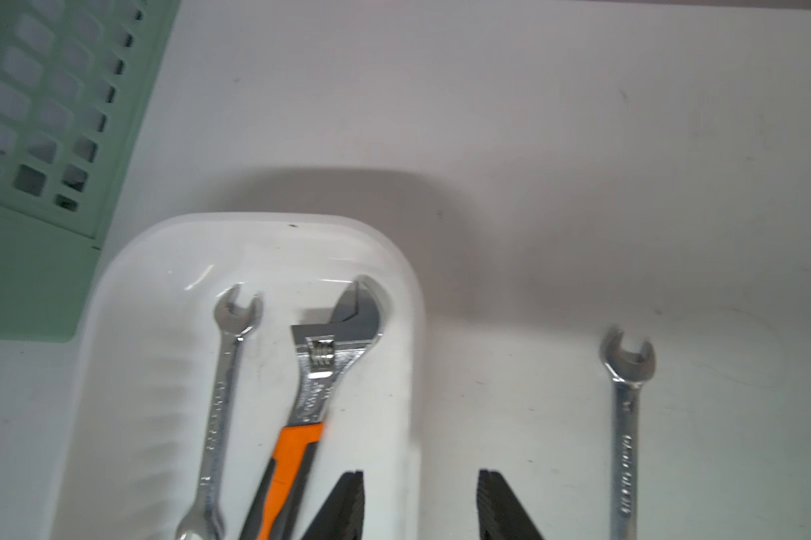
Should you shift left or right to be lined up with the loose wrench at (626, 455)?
Right
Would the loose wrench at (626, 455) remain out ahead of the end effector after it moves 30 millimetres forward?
Yes
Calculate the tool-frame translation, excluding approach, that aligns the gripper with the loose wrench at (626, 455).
Right: 121 millimetres; down: 74 millimetres
